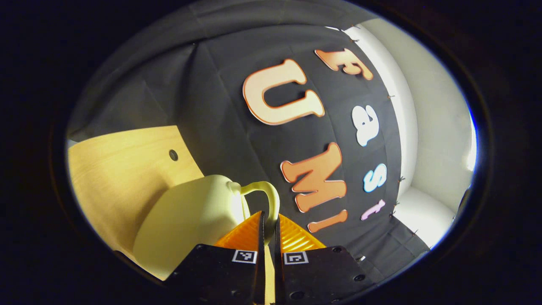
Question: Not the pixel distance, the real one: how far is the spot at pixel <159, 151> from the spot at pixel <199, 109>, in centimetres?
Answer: 29.3 centimetres

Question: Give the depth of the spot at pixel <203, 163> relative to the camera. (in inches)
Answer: 25.4 inches

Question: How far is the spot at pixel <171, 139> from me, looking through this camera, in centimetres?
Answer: 59.7 centimetres

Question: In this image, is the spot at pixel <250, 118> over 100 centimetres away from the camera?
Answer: no

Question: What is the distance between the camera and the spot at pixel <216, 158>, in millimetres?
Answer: 631 millimetres

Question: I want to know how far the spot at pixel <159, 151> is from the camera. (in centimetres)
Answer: 47.5 centimetres

